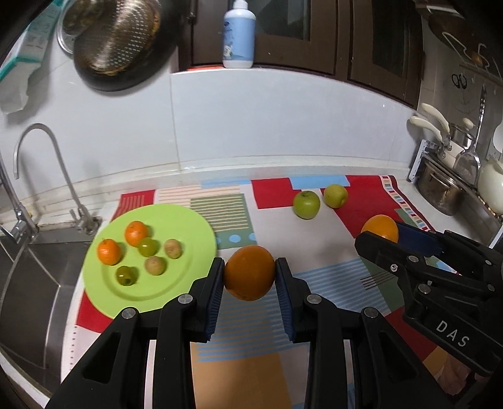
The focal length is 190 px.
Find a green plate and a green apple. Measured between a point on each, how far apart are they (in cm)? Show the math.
Green plate: at (180, 223), depth: about 30.4 cm
Green apple: at (306, 202), depth: about 31.7 cm
Offset across the image: about 21.2 cm
Depth offset = 31.7 - 30.4 = 1.3 cm
Distance = sqrt(offset across the image^2 + depth offset^2) = sqrt(21.2^2 + 1.3^2) = 21.2 cm
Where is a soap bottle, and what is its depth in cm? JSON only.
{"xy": [241, 53], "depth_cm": 26.4}
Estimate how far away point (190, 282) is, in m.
0.22
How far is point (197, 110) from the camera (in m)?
0.32
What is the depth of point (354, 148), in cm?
42.7
